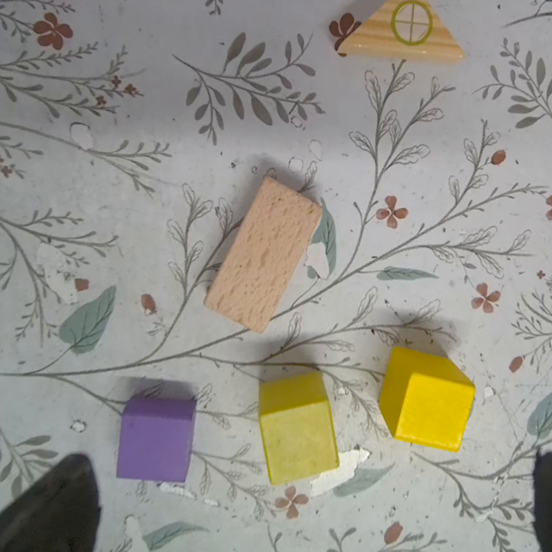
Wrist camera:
**Question:** In terms of the image's left and right, which way does the purple cube near x=157, y=441 go to reach the deeper yellow cube near x=427, y=400?
**Answer:** right

**Question:** To reach the tan oblong block near x=263, y=253, which way would the tan triangle need to slide across the image, right or left?
**Answer:** left

**Question:** Robot gripper fingers open to 2 cm: is the purple cube near x=157, y=441 too wide to fit between them? (yes/no)
**Answer:** yes

**Question:** Which way, left or right, should the pale yellow cube near x=298, y=429 be dragged across the image to reach the deeper yellow cube near x=427, y=400?
**Answer:** right

**Question:** In the wrist camera image, which vertical direction is the tan oblong block near x=263, y=253 from the tan triangle? Reply with down or up.
**Answer:** down

**Question:** Which direction on screen, down or up, brings the pale yellow cube near x=298, y=429 to the tan triangle?
**Answer:** up

